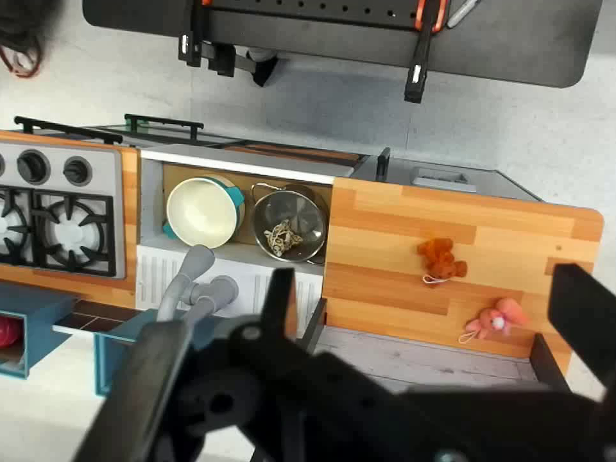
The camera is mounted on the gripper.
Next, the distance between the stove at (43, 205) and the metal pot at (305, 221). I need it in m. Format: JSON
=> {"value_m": 0.471}
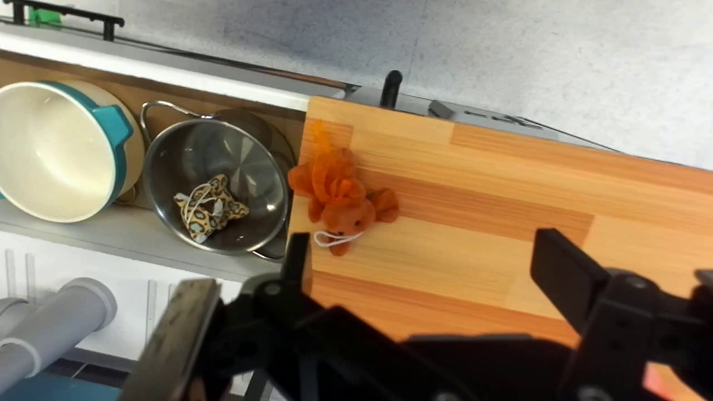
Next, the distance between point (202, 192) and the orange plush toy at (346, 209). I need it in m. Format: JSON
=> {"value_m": 0.174}
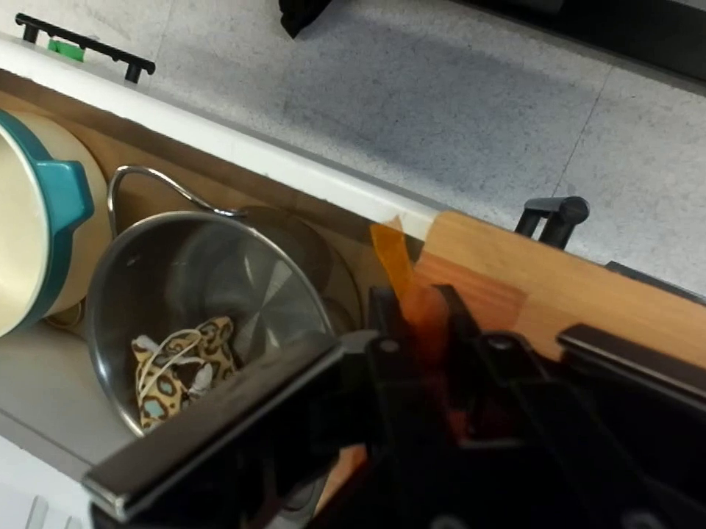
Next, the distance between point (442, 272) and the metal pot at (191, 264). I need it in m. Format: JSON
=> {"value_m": 0.174}
